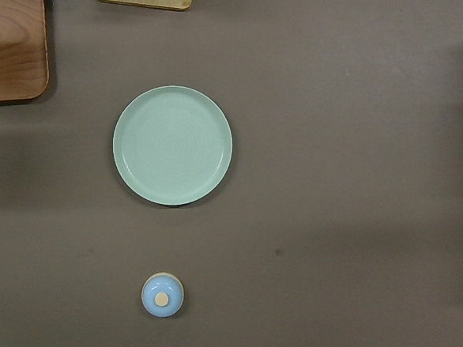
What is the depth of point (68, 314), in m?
0.824
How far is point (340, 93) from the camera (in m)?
0.856
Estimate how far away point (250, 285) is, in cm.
83.7
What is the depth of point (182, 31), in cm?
87.3
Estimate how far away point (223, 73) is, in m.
0.859
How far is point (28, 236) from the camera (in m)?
0.840
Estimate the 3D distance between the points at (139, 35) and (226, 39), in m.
0.140
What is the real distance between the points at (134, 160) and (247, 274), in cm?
24.8
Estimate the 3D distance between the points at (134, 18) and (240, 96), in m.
0.213
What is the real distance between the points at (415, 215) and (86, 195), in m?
0.514
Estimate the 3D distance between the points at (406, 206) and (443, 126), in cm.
14.0
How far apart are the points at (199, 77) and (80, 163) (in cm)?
23.2
